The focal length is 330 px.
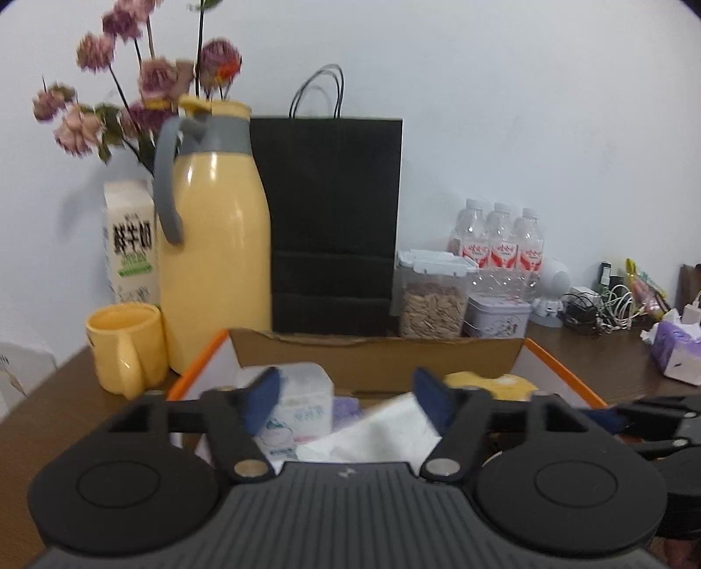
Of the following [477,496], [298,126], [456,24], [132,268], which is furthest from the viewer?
[456,24]

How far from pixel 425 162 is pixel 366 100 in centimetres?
15.6

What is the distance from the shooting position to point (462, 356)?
1.088 ft

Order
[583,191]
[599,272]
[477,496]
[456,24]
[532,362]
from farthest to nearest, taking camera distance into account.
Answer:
[599,272]
[583,191]
[456,24]
[532,362]
[477,496]

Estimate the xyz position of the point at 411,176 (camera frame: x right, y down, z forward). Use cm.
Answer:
(11.4, -20.8, 55.3)

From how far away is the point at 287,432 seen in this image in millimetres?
194

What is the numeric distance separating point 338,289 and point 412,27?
523 millimetres

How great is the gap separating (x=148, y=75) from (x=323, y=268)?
0.365 m

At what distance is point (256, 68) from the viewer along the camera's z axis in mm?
473

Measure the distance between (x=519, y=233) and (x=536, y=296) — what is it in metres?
0.141

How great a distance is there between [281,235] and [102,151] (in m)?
0.303

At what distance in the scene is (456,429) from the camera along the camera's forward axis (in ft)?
0.244

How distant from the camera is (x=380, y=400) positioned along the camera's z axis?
331mm

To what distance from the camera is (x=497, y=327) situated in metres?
0.490

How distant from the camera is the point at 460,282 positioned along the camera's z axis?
461 millimetres

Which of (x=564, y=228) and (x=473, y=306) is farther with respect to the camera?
(x=564, y=228)

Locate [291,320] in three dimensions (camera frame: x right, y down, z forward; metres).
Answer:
(-0.084, 0.041, 0.482)

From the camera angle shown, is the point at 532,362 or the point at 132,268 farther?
the point at 132,268

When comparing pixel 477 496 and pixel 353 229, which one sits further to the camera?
pixel 353 229

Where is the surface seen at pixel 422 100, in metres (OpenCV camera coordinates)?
(0.135, -0.350, 0.512)

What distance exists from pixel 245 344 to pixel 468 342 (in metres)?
0.231

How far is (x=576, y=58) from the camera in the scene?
477 mm

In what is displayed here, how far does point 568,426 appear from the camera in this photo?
0.071m
